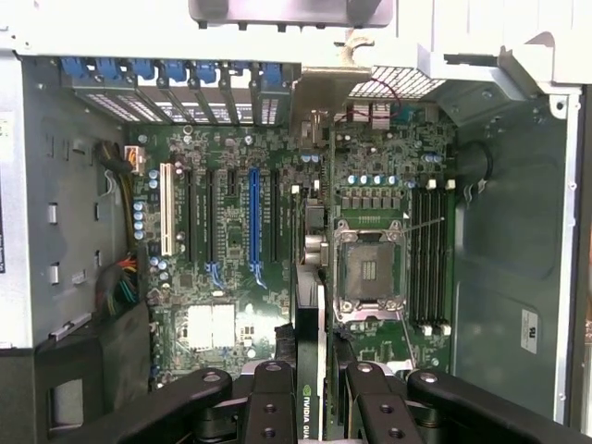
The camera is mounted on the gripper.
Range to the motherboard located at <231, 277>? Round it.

About 0.36 metres

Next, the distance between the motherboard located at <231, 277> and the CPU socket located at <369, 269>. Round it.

About 0.14 metres

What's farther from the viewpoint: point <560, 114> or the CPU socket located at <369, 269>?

The CPU socket located at <369, 269>

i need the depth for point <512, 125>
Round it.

About 0.28 metres

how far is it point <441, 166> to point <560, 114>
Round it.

About 0.15 metres

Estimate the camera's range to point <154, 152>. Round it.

About 0.35 metres

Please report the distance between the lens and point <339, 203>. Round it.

About 0.36 metres

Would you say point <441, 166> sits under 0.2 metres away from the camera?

No

